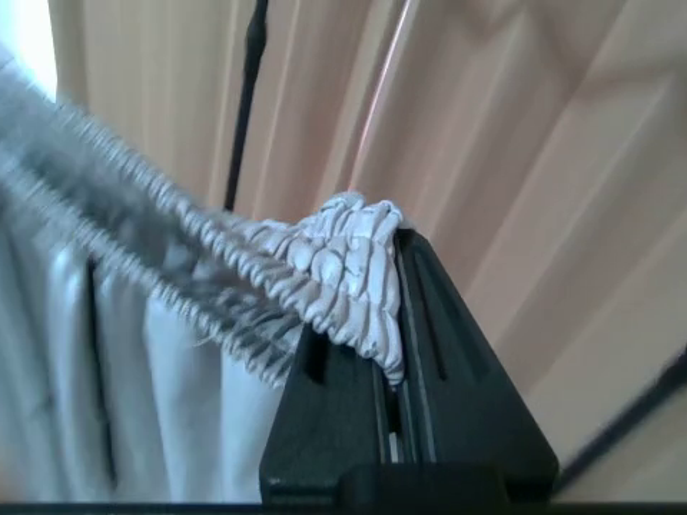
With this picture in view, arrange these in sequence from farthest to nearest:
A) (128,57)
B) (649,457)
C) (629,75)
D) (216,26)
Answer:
(128,57)
(216,26)
(649,457)
(629,75)

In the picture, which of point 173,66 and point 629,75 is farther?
point 173,66

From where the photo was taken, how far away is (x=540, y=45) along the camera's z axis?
2.004 feet

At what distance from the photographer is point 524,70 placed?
636mm

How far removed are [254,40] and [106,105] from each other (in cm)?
75.3

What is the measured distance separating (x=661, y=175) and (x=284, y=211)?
2.474 feet

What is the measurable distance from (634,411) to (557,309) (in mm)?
265

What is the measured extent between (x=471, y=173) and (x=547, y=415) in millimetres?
453

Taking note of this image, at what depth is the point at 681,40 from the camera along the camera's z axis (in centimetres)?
50.6

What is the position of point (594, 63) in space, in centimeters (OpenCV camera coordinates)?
(31.3, -24.1, 57.5)

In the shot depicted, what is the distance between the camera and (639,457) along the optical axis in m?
0.748

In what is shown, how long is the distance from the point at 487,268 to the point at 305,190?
435 mm

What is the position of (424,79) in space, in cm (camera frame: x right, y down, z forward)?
(13.1, -28.5, 74.5)

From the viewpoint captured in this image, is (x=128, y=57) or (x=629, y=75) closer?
(x=629, y=75)

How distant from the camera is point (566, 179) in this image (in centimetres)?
64.1

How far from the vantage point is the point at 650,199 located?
1.990ft

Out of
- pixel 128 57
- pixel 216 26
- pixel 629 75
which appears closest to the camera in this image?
pixel 629 75

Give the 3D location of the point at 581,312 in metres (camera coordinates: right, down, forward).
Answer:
(0.373, 0.086, 0.723)

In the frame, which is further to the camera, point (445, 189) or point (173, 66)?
point (173, 66)

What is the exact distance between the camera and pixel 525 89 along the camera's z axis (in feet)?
2.138

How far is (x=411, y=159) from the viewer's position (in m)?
0.814

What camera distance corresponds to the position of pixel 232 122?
1.070 meters

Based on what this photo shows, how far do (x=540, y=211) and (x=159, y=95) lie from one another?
972mm
